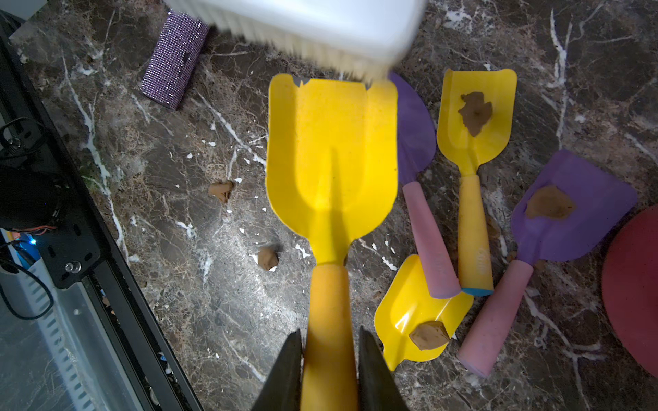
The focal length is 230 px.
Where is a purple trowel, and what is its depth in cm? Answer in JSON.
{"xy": [416, 133], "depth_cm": 24.0}
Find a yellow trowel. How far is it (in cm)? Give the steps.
Location: (478, 93)
Opposite edges: (458, 272), (480, 71)
Span in the image = √((480 − 458)² + (272 − 71)²) = 202 px
Real span ≈ 18.6 cm
Distance = focal length × real span ÷ span in the image = 230 × 18.6 ÷ 202 = 21.2 cm
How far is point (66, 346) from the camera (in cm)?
27.0
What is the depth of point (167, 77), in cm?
25.7
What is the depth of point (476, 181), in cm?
21.7
